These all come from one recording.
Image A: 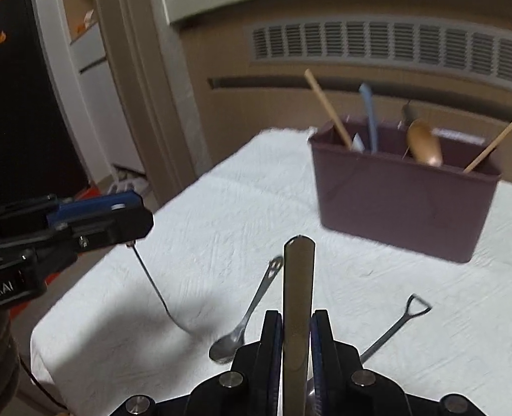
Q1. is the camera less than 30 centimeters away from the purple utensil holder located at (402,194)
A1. yes

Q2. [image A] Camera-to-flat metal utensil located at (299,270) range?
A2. Along the camera's viewing axis, the flat metal utensil located at (299,270) is 10.8 centimeters out.

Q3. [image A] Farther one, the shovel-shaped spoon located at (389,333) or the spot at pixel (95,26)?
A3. From the camera's viewpoint, the farther of the shovel-shaped spoon located at (389,333) and the spot at pixel (95,26) is the spot at pixel (95,26).

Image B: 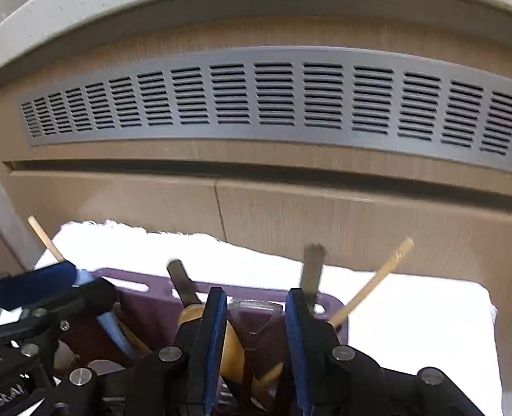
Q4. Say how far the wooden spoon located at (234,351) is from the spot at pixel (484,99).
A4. The distance from the wooden spoon located at (234,351) to the spot at pixel (484,99) is 25.4 centimeters.

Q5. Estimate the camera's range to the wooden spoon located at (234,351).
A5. The wooden spoon located at (234,351) sits 16.5 centimeters from the camera.

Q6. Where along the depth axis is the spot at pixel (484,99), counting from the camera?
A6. The z-distance from the camera to the spot at pixel (484,99) is 16.9 centimeters.

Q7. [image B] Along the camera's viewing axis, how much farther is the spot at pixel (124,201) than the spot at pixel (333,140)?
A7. With the spot at pixel (333,140) set to zero depth, the spot at pixel (124,201) sits at 13.0 centimeters.

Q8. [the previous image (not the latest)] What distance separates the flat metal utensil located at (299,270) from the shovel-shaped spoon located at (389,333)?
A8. Between the flat metal utensil located at (299,270) and the shovel-shaped spoon located at (389,333), the distance is 17.0 centimeters.

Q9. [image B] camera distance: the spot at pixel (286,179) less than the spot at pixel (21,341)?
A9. no

